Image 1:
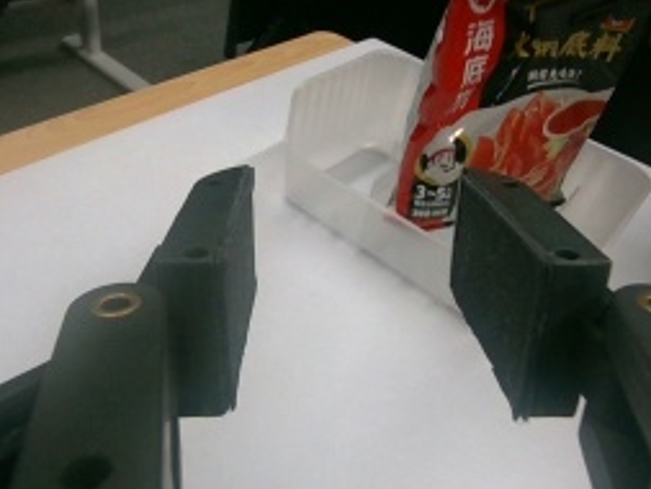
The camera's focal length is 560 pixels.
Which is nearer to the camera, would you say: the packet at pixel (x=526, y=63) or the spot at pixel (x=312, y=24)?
the packet at pixel (x=526, y=63)
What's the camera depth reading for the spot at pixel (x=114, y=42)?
around 200.8 centimeters
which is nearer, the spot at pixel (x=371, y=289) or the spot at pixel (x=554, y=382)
the spot at pixel (x=554, y=382)
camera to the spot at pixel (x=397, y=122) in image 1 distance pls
around 50.0 centimeters
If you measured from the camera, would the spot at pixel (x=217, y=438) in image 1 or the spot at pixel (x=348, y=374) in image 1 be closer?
the spot at pixel (x=217, y=438) in image 1
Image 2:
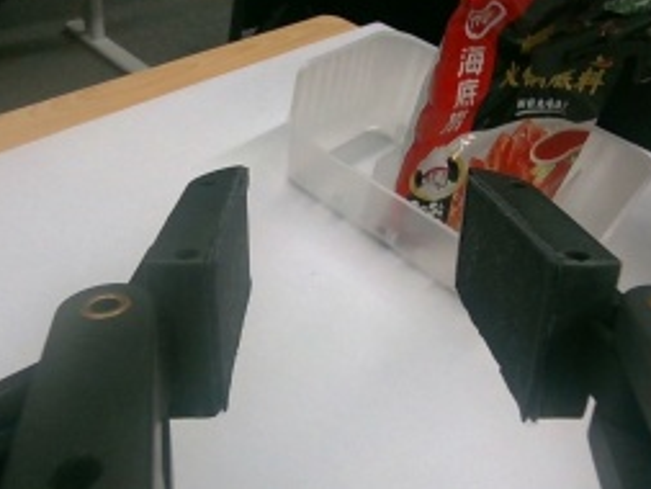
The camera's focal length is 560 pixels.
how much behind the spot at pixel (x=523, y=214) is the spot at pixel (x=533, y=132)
around 29.1 centimeters
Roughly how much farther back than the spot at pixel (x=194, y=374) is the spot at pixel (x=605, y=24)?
around 24.7 centimeters
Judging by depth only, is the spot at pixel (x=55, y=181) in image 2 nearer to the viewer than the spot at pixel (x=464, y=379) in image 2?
nope
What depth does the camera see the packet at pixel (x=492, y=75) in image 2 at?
around 34.9 centimeters
